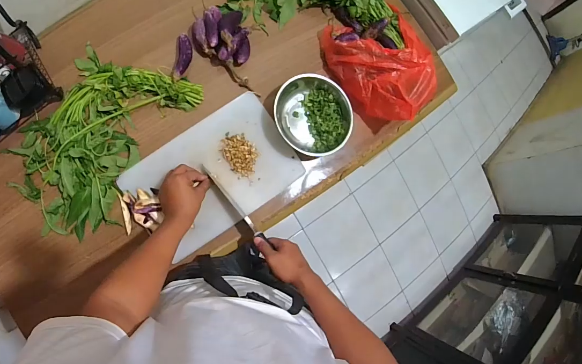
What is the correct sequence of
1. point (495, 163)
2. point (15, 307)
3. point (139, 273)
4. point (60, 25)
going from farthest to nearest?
point (495, 163) > point (60, 25) > point (15, 307) > point (139, 273)

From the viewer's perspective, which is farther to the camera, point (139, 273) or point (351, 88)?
point (351, 88)

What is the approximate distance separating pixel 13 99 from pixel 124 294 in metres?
0.502

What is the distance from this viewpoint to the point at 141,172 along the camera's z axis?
65.0cm

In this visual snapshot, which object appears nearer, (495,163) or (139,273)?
(139,273)

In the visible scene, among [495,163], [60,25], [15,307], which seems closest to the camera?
[15,307]

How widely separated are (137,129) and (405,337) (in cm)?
154.0

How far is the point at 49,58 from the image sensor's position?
0.605 metres

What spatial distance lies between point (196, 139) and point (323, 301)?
0.426 m

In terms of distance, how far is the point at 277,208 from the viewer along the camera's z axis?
0.746m

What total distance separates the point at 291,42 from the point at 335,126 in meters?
0.235

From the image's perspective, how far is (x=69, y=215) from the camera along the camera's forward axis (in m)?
0.597

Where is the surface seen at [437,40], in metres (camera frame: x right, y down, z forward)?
(0.480, -0.416, 0.882)

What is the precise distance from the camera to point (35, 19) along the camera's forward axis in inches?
22.66

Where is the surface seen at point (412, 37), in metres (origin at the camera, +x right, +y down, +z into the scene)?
(0.334, -0.358, 0.756)

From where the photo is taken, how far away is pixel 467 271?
165.9cm

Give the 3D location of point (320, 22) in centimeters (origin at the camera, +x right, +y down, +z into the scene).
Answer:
(9.7, -41.1, 79.6)

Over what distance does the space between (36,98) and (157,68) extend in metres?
0.285

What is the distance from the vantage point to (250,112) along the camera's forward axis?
2.399 feet

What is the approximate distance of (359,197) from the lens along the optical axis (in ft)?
5.200

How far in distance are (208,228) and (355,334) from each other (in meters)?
0.382

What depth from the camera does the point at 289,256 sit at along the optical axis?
0.621m
